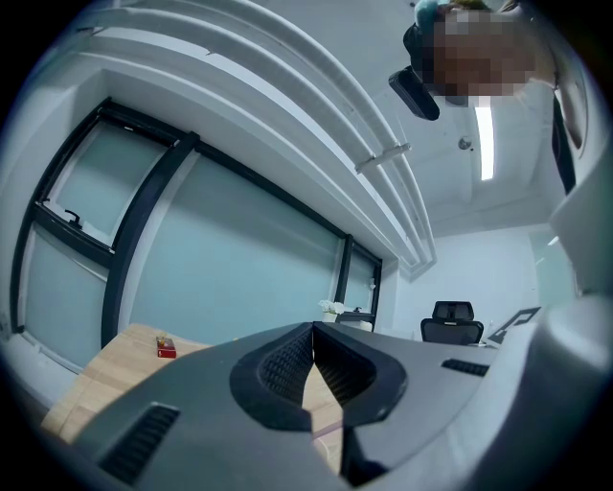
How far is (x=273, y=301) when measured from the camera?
0.97 m

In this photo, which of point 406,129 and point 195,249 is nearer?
point 195,249

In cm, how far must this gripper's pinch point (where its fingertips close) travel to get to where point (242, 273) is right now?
87.2

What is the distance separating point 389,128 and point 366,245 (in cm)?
126.5

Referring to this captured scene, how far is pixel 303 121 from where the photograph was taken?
721 millimetres

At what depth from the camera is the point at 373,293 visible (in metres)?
1.83

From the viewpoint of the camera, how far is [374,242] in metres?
1.55

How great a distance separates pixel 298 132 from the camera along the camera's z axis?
0.79 metres

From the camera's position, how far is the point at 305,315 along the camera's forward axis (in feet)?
3.72

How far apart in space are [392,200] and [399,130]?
119.5 centimetres

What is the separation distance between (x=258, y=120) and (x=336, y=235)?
119.9 centimetres

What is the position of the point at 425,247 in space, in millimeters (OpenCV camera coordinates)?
(1766, 13, 1813)

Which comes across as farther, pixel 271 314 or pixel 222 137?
pixel 271 314

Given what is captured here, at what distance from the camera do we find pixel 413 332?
1.07m

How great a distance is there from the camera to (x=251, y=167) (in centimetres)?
88.7

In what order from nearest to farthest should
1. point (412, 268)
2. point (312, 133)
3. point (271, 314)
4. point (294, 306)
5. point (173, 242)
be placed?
point (173, 242) → point (312, 133) → point (271, 314) → point (294, 306) → point (412, 268)

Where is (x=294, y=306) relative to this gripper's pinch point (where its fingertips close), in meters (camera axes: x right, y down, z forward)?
(-0.111, 0.412, 0.971)

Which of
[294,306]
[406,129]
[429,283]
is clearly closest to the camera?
[294,306]

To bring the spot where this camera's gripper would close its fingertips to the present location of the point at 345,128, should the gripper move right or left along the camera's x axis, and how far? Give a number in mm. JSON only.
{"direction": "right", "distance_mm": 211}

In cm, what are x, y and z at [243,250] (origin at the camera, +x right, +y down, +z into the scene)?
(-41.2, 2.4, 88.5)

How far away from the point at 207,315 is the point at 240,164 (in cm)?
98.7

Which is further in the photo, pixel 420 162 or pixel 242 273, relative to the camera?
pixel 420 162

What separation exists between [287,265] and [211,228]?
0.59 meters

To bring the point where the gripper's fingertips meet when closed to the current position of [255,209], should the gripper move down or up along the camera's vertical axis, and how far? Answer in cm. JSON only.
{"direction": "up", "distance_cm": 31.7}

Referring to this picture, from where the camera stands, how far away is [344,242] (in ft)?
4.97

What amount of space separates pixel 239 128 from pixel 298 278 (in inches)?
42.39

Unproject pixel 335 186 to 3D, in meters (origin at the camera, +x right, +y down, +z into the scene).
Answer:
(0.223, -0.483, 1.090)
